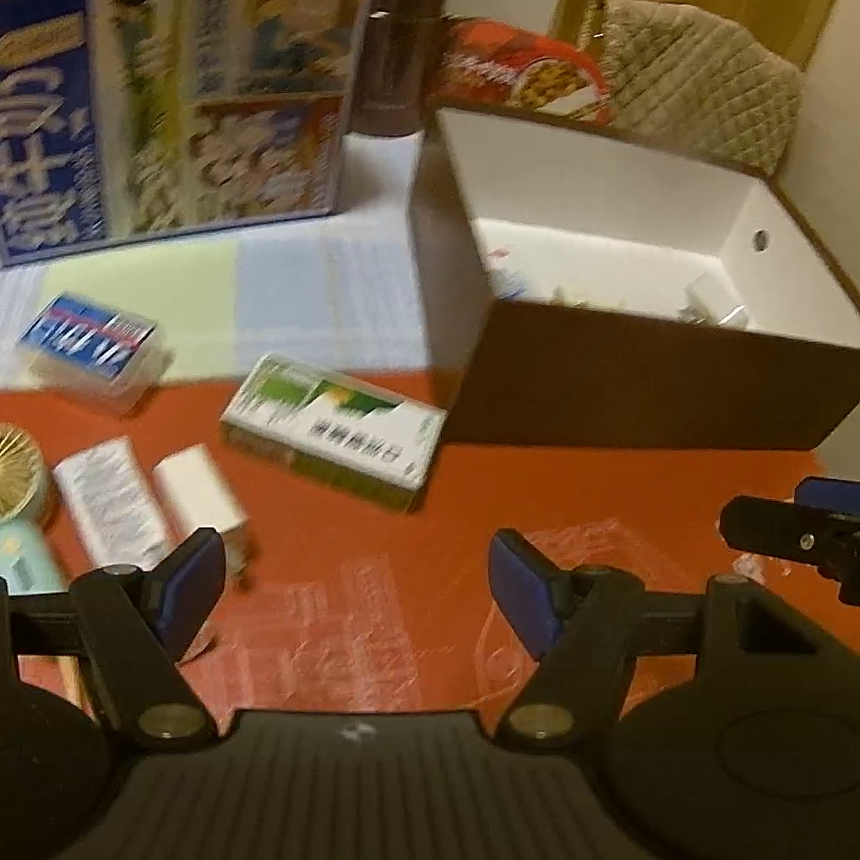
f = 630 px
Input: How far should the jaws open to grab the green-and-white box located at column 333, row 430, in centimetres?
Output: ~6.2 centimetres
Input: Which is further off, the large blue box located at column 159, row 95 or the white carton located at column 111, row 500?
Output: the large blue box
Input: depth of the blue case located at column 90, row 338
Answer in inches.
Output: ~14.0 inches
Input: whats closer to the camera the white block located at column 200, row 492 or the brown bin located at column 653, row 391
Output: the white block
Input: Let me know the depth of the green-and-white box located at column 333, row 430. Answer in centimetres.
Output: ~34.4 centimetres
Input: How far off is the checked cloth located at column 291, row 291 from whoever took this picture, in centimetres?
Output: ~45.2 centimetres
